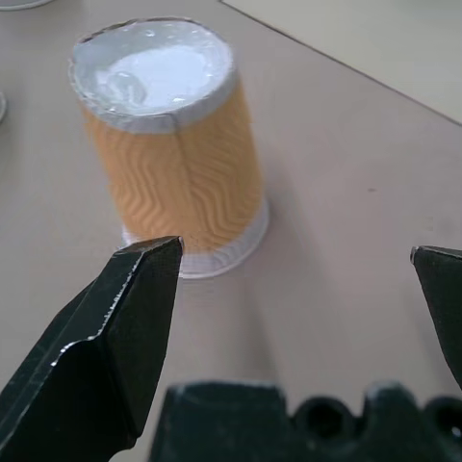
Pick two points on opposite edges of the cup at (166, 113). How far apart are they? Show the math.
Physical span ≈ 10.5 cm
Edges: (136, 21), (220, 273)
Apparent span = √((220 − 136)² + (273 − 21)²) = 266 px
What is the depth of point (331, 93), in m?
0.251
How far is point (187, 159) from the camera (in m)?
0.129
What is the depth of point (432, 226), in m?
0.190
